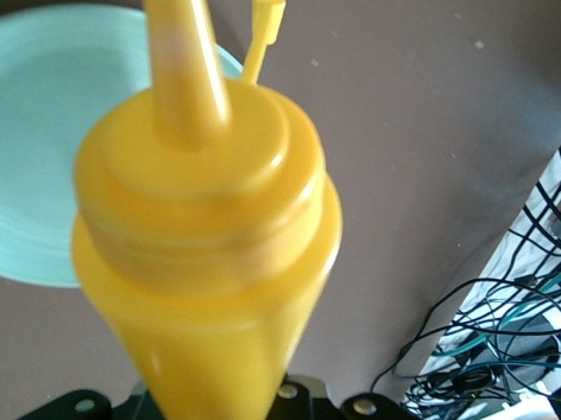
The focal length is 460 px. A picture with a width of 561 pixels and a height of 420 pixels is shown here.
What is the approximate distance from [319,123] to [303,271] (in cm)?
25.4

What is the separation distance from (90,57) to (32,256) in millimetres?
146

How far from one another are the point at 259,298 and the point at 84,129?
0.216m

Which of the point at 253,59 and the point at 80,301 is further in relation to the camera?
the point at 80,301

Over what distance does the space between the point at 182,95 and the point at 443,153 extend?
0.372 meters

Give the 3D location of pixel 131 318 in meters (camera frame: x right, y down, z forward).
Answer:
(-0.023, 0.017, 0.071)

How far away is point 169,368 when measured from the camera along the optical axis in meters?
0.081

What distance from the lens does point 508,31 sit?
324 mm

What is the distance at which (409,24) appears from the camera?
0.949ft

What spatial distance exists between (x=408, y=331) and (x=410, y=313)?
0.060 meters

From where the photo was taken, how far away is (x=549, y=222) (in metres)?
0.569

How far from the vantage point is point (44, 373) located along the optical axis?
431mm

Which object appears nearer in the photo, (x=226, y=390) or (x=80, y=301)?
(x=226, y=390)

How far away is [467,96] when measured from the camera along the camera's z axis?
35.9cm

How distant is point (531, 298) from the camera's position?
2.351 feet

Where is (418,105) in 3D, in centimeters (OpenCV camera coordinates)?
(10.5, -8.0, 34.6)

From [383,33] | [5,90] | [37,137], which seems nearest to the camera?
[5,90]

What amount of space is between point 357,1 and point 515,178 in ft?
0.997

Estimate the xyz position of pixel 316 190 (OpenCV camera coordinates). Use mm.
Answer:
(6, -4, 83)

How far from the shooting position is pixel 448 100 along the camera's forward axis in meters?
0.354

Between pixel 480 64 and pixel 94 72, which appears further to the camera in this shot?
pixel 480 64

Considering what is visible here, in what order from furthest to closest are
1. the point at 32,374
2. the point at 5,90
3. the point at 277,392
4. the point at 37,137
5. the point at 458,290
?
the point at 458,290, the point at 32,374, the point at 37,137, the point at 5,90, the point at 277,392

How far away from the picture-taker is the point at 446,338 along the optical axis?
78.0cm
